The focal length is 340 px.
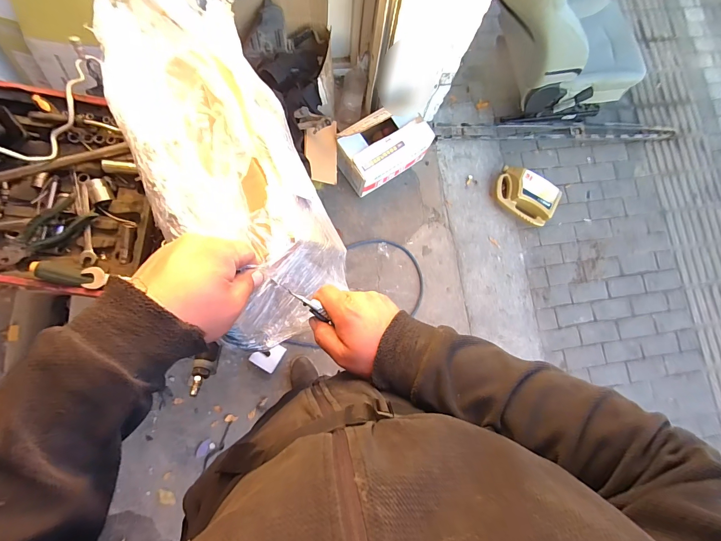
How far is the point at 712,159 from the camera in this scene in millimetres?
1767

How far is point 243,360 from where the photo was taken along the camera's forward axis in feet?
4.46

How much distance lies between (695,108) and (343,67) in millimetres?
1863

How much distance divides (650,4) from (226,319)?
9.082 ft

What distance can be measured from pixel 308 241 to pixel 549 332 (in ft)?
5.10

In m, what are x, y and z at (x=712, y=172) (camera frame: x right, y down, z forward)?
(1.849, -0.515, 1.769)

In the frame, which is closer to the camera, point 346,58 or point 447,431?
point 447,431

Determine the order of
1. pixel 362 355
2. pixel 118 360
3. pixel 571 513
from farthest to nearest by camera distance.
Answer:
pixel 362 355 → pixel 118 360 → pixel 571 513

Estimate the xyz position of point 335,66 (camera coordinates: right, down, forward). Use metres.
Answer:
(-0.112, -0.908, 1.496)

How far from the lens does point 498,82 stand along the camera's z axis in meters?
1.67

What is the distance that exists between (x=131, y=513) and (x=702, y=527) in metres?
1.63

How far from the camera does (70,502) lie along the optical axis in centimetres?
21.3

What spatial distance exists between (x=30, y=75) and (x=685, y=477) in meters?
1.82

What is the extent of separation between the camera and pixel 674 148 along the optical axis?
5.746 ft

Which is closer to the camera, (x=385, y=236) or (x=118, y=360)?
(x=118, y=360)

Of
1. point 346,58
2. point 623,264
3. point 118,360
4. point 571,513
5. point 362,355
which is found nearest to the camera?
point 571,513

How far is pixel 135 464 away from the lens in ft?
4.12

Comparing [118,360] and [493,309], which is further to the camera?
[493,309]

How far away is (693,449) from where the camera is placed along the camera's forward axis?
0.902 feet

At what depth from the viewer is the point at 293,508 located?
0.22 m

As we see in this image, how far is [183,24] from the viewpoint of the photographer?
0.51m

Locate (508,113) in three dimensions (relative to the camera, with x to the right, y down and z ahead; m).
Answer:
(0.730, -0.778, 1.665)

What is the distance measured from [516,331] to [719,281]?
1200 millimetres
